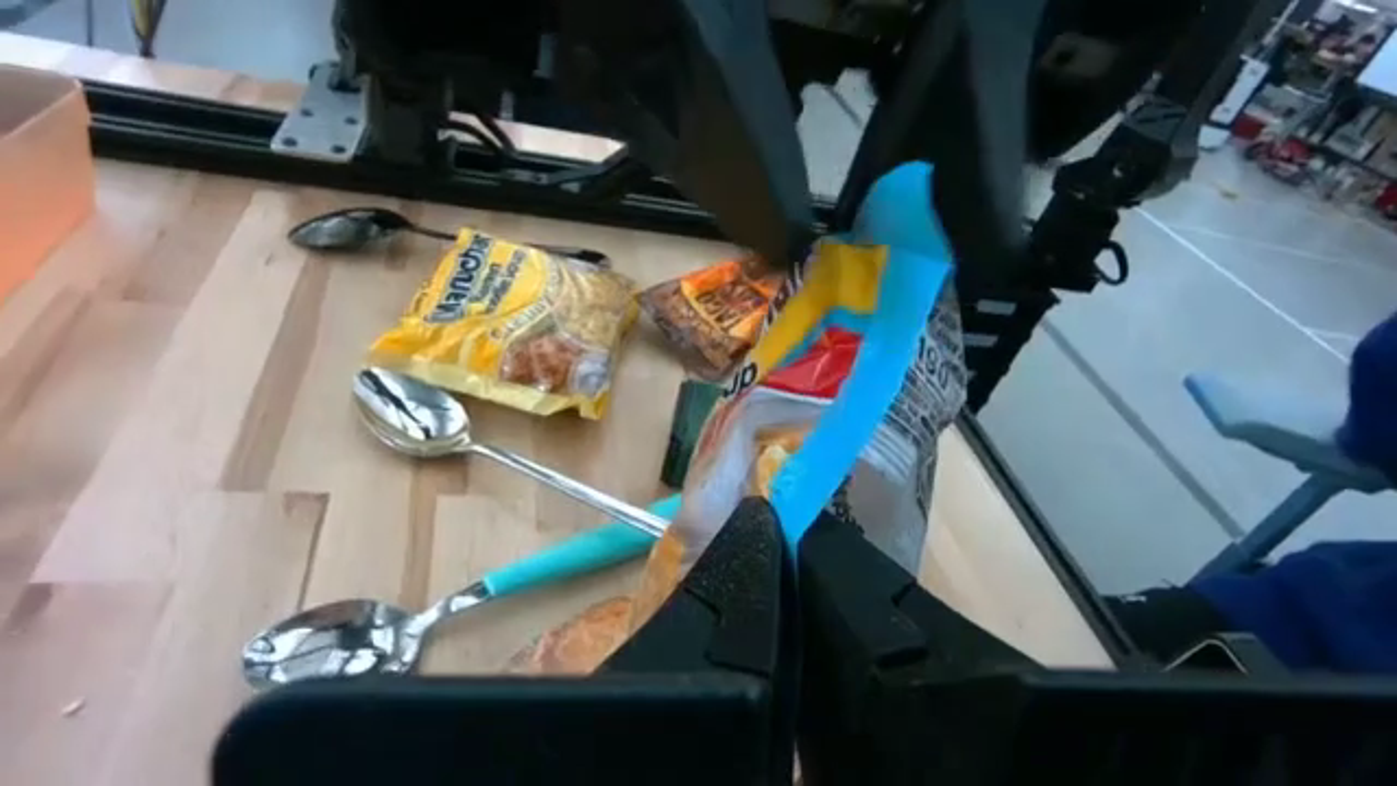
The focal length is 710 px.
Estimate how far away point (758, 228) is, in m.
0.113
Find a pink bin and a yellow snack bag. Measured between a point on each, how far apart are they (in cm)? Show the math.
Pink bin: pixel (46, 151), depth ~ 35.5 cm
Yellow snack bag: pixel (507, 335), depth ~ 36.2 cm
Offset in the image plane ~ 25.0 cm
Depth offset = 36.2 - 35.5 = 0.7 cm
Total distance = sqrt(offset in the image plane**2 + depth offset**2) = sqrt(25.0**2 + 0.7**2) = 25.0 cm
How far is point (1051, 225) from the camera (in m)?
0.678
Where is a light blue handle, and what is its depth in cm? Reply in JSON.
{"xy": [614, 544], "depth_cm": 30.7}
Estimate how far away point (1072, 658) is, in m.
0.341
